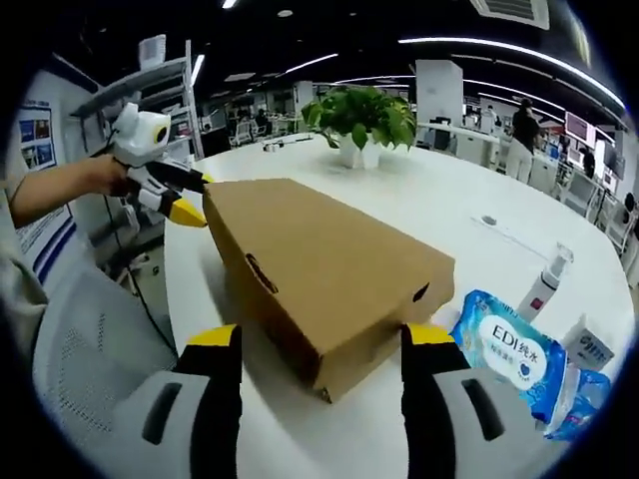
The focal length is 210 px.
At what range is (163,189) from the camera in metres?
0.203

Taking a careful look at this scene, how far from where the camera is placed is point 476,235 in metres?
0.328

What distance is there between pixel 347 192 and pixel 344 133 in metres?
0.217

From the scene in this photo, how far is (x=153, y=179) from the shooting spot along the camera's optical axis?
0.653ft

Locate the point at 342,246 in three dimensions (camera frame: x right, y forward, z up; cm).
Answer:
(1.5, 14.4, -0.8)

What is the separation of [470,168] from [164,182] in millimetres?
999

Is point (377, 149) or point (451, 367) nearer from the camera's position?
point (451, 367)

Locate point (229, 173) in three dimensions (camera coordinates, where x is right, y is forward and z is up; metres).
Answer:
(-0.396, 0.824, 0.271)

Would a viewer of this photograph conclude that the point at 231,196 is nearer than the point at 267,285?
No

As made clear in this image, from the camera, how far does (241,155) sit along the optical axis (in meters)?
1.166

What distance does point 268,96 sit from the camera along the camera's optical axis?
551.6 cm

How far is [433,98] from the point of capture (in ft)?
12.746

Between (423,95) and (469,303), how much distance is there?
19.175ft

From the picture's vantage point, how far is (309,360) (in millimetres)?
80

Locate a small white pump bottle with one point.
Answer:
(547,284)

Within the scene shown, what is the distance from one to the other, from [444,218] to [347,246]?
346 mm

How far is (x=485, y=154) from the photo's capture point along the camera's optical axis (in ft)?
7.031

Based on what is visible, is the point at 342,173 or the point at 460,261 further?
the point at 342,173
